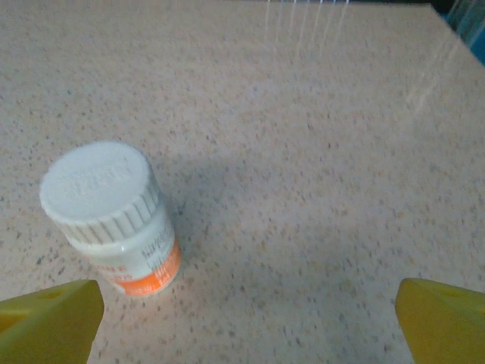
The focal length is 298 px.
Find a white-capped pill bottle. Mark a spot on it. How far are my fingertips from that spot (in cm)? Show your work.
Where the fingertips would meet: pixel (248, 295), depth ≈ 9.3 cm
White-capped pill bottle: pixel (113, 216), depth ≈ 10.5 cm
Forward = object depth - fingertip depth = 10.5 - 9.3 = 1.2 cm
Right of the fingertips ≈ -4.7 cm
Down from the fingertips ≈ -2.3 cm
Straight-line distance = √(forward² + right² + down²) = √(1.2² + (-4.7)² + (-2.3)²) = 5.4 cm
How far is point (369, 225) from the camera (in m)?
0.200
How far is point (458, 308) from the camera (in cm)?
7.0
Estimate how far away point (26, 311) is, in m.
0.070
